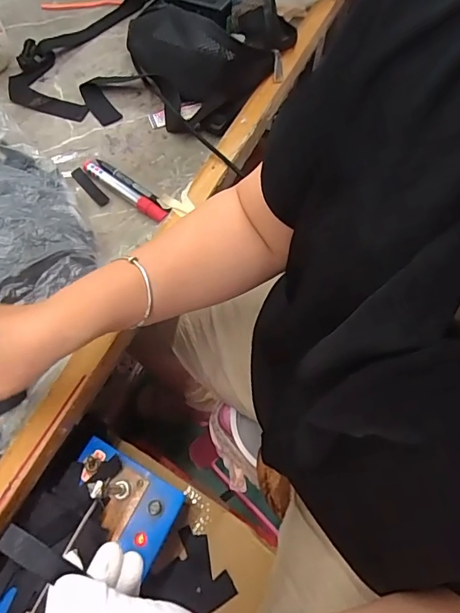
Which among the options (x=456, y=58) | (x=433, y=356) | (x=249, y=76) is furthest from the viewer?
(x=249, y=76)

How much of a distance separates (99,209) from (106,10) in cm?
43.3

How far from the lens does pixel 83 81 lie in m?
0.606

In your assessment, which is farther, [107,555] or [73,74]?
[73,74]

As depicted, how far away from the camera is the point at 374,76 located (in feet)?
0.750

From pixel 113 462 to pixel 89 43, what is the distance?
62.4 cm

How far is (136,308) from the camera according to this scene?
1.157ft

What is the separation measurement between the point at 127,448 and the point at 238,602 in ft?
0.683

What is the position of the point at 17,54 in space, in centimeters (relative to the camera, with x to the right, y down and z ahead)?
(-33.6, -40.0, 63.4)

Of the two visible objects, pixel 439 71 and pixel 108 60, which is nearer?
pixel 439 71

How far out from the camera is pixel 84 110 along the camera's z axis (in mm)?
584

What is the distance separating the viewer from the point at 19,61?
61.4 centimetres

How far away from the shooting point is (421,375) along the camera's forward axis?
0.243 metres

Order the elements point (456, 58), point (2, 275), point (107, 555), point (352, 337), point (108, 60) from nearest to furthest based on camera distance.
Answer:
point (456, 58) → point (352, 337) → point (107, 555) → point (2, 275) → point (108, 60)

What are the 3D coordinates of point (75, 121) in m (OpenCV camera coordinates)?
(-0.216, -0.260, 0.578)

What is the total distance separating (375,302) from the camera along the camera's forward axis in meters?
0.254

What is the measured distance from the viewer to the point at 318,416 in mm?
330

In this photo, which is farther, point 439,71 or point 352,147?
point 352,147

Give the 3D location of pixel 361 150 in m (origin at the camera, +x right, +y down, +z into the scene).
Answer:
(0.073, -0.089, 0.251)

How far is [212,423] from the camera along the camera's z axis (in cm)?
69.4

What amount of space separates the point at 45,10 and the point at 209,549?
2.791 feet

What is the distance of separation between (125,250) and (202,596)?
39.5 cm

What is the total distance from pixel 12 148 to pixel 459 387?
1.763 ft
